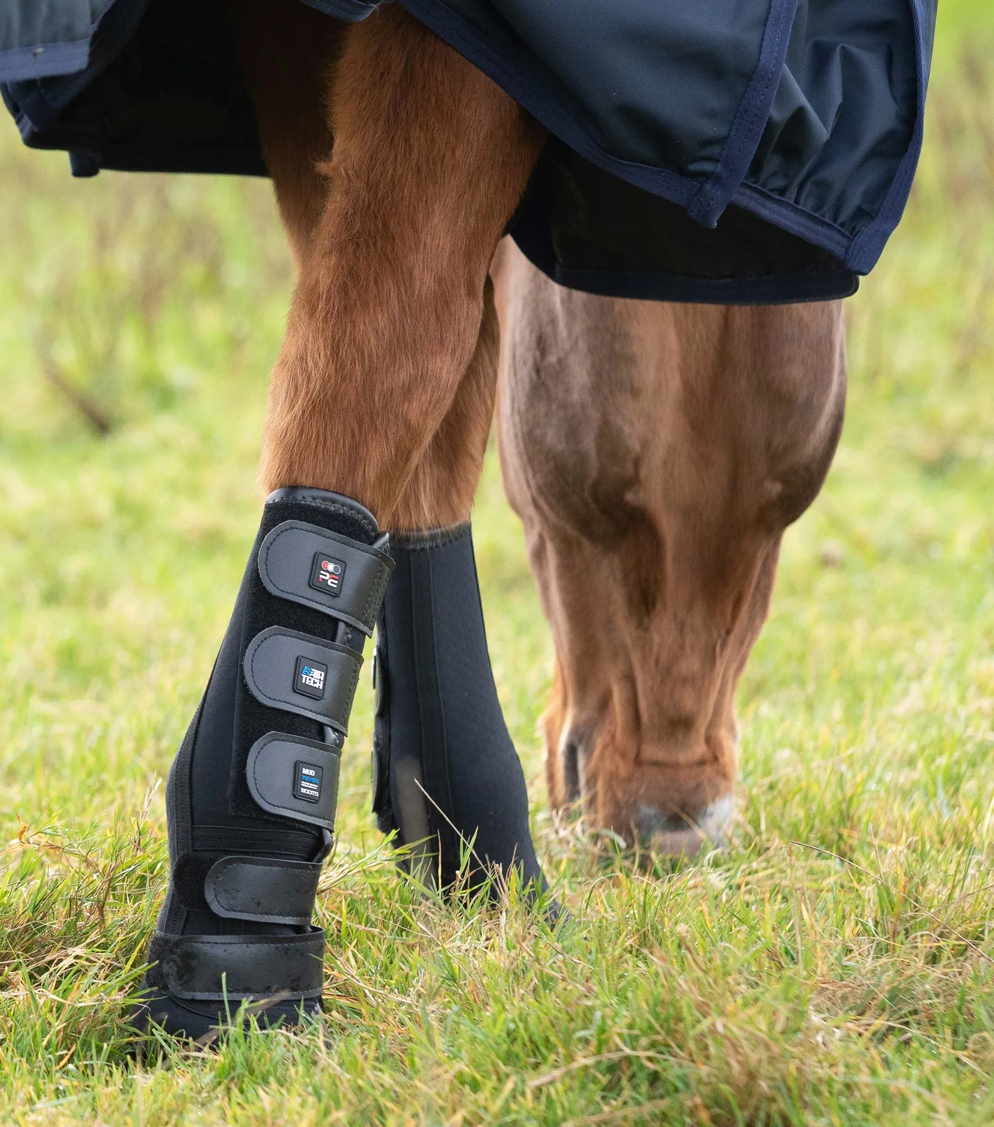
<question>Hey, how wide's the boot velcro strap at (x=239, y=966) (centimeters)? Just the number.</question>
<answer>4</answer>
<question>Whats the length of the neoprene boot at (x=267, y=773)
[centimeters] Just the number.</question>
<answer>39</answer>
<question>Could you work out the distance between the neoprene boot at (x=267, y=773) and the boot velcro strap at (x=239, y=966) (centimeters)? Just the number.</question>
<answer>14</answer>
